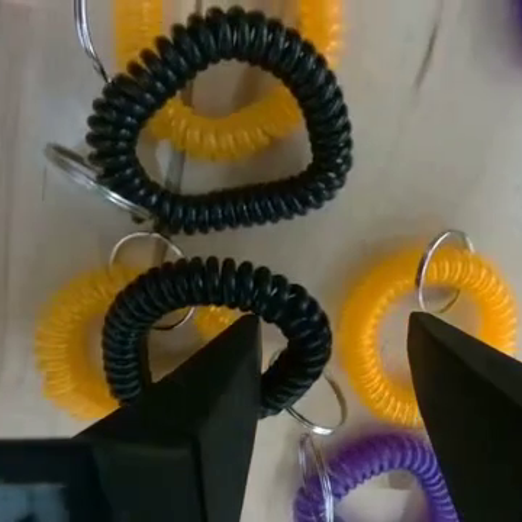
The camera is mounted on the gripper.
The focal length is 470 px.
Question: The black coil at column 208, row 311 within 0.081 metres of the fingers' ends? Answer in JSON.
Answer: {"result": true}

